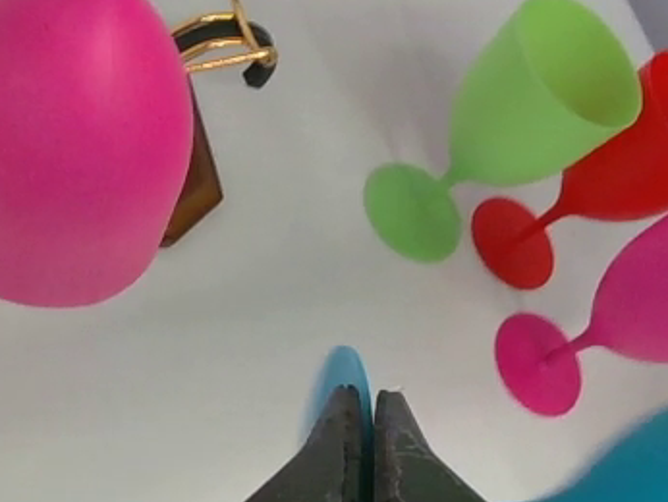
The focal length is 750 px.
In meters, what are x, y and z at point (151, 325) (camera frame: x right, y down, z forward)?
(-0.095, 0.039, 0.397)

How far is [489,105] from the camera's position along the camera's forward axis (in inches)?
15.38

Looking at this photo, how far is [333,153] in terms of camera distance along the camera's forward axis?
0.508m

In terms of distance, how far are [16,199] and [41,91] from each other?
3.6cm

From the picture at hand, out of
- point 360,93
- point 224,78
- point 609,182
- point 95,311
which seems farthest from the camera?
point 360,93

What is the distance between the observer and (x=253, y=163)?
0.475m

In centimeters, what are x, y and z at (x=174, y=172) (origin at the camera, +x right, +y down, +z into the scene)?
(-5.0, -2.4, 24.2)

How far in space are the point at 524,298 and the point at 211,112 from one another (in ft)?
0.808

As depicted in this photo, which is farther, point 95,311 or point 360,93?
point 360,93

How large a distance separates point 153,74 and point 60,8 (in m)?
0.028

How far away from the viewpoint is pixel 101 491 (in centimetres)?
34.8

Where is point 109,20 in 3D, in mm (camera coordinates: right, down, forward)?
(-56, -57, 197)

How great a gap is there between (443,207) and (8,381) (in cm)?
30.2

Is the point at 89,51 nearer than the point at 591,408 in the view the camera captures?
Yes

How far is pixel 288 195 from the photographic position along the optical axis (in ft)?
1.562

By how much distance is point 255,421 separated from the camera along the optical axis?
39.7cm

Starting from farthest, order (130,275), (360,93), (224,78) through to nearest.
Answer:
(360,93) > (224,78) > (130,275)

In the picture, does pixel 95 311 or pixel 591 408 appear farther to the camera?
pixel 591 408

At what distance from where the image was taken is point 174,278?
1.362 feet

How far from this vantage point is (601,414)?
51.2 centimetres

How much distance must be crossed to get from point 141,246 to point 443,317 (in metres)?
0.269

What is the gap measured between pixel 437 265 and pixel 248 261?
136mm

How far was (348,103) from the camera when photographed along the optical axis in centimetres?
53.6
